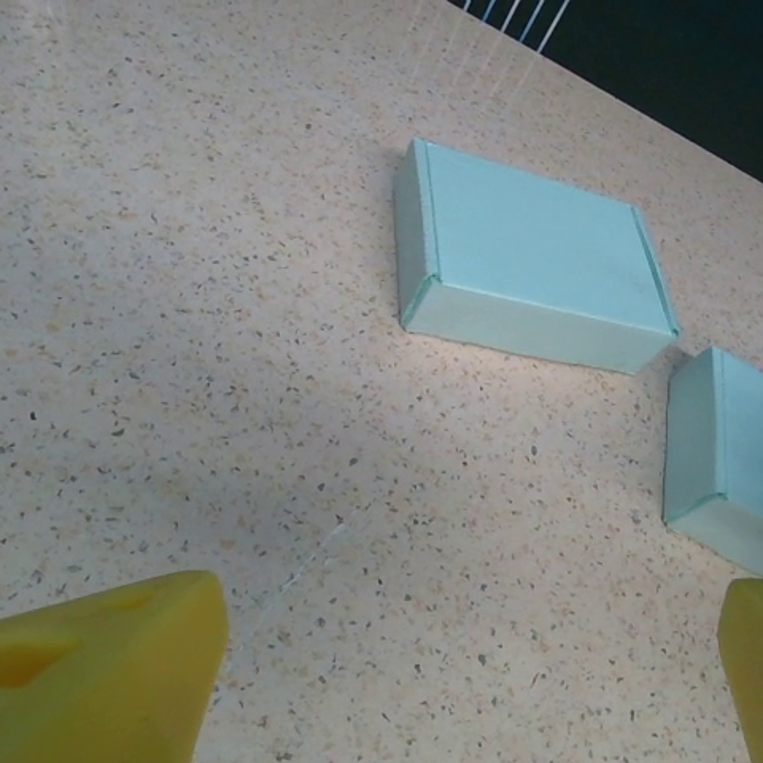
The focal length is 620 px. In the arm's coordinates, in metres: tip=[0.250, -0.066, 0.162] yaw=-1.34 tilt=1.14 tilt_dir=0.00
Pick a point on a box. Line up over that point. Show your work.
Box: pixel (522, 263)
Going straight down, the gripper lands at: (271, 718)
Offset right in the picture ≈ 0.079 m
Offset up in the picture ≈ 0.209 m
Picture right, in the arm's axes = (cos(yaw), sin(yaw)) = (cos(-1.34), sin(-1.34)) = (0.229, -0.973)
Picture up, in the arm's axes = (-sin(yaw), cos(yaw)) = (0.973, 0.229)
Move = offset right × picture right + offset up × picture up = 0.079 × (0.229, -0.973) + 0.209 × (0.973, 0.229) = (0.221, -0.029) m
Goal = tip + move = (0.250, -0.066) + (0.221, -0.029) = (0.471, -0.095) m
Length of the move = √(0.221² + (-0.029)²) = 0.223 m
Lined up already (within 0.02 m)? 0.223 ≥ 0.02, so no
